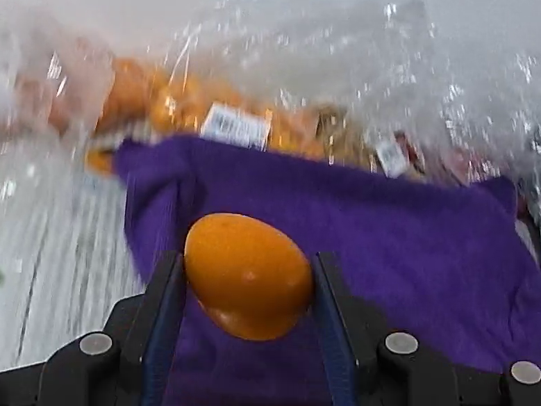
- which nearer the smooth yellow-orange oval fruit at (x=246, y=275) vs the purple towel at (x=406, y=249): the smooth yellow-orange oval fruit
